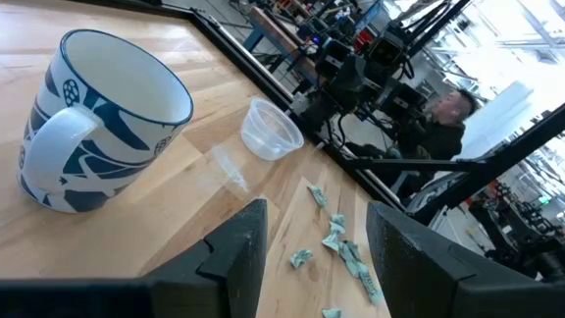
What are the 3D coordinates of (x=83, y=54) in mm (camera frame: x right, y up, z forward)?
(-122, 64, 198)

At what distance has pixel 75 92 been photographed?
17.6cm

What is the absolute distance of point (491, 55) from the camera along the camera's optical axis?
4.289m

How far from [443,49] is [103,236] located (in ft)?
17.131

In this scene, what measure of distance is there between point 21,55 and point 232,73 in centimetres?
42.2

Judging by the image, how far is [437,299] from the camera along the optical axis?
0.063 m

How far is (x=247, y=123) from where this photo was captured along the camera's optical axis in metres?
0.498

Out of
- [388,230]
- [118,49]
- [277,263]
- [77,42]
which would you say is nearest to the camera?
[388,230]

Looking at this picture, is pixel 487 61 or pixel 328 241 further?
pixel 487 61

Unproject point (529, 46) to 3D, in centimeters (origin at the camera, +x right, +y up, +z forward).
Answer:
(326.5, 148.7, 407.3)

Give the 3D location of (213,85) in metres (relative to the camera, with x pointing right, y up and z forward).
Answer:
(-0.123, 0.131, 0.575)

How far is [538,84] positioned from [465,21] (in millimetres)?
1281

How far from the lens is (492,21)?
13.781 feet

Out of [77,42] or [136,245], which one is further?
[136,245]

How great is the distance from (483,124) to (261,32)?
3192mm

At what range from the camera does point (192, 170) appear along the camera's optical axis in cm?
36.6

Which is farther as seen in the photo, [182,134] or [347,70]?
[347,70]

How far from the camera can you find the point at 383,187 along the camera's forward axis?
0.814 metres

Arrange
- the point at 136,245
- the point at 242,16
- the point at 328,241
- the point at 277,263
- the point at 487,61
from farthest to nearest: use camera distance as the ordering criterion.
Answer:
the point at 487,61
the point at 242,16
the point at 328,241
the point at 277,263
the point at 136,245

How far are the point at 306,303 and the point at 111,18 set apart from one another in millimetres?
485

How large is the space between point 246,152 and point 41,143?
1.049ft

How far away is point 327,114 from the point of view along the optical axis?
73.7 cm

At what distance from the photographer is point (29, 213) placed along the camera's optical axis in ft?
0.702
